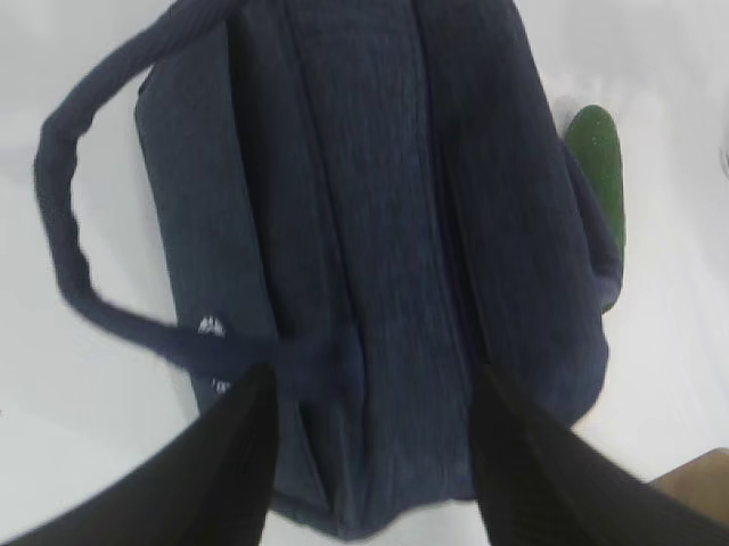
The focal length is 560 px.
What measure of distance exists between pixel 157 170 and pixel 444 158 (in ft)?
0.527

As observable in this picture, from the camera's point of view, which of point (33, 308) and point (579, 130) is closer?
point (33, 308)

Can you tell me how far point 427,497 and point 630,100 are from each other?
462 mm

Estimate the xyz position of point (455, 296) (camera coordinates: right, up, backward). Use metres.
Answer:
(0.029, -0.014, -0.181)

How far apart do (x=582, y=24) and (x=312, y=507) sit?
473mm

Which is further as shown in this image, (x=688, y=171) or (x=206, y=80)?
(x=688, y=171)

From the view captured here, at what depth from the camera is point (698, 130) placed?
0.550 metres

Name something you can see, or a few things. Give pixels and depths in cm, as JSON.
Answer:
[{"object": "fabric", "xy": [376, 204], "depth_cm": 16.6}]

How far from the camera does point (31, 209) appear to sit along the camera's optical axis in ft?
0.947

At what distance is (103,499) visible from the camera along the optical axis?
70 mm

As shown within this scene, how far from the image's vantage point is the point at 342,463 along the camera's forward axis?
0.177m

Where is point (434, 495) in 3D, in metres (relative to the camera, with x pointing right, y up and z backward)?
(0.021, -0.073, -0.171)

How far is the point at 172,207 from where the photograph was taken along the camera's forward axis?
0.899 feet

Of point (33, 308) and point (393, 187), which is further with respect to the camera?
point (33, 308)

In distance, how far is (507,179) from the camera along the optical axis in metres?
0.200

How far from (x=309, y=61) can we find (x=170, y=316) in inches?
7.42

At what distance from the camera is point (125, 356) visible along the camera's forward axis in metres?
0.294

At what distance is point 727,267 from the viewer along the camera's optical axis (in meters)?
0.528
